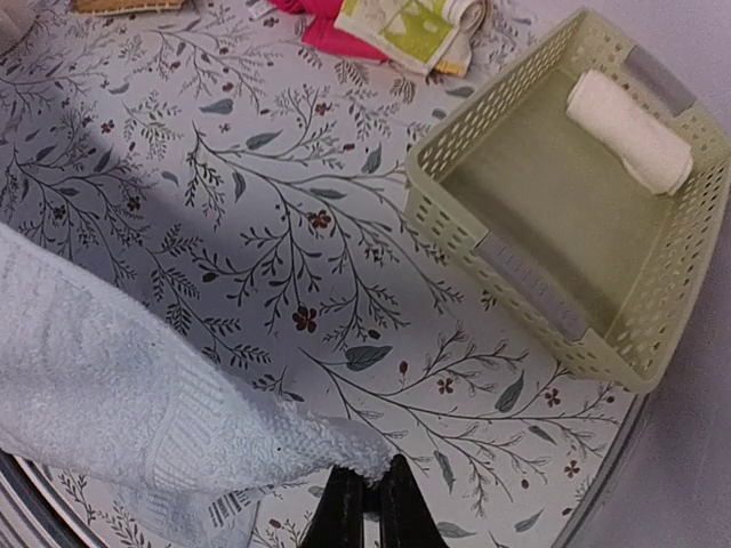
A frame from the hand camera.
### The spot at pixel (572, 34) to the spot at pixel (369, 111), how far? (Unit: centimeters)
Approximately 22.4 centimeters.

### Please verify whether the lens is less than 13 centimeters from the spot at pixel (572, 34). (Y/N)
N.

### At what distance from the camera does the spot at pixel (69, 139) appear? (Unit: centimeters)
Approximately 30.2 centimeters.

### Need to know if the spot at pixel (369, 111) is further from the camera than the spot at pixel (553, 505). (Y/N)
Y.

